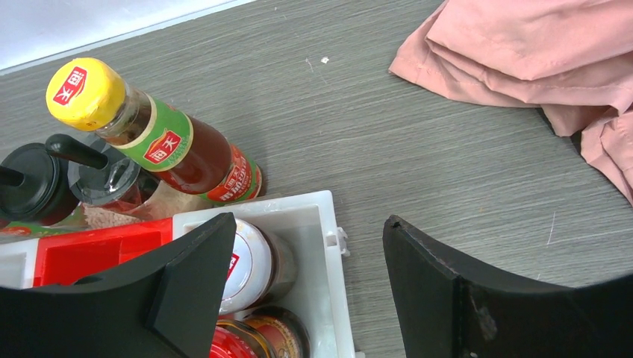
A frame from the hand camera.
width of the slim red sauce bottle at (170, 142) in scene (centimetres): 4
closer: the slim red sauce bottle at (170, 142) or the white bin at (297, 216): slim red sauce bottle
the white-lidded jar at (262, 268) z-depth (centimetres): 20
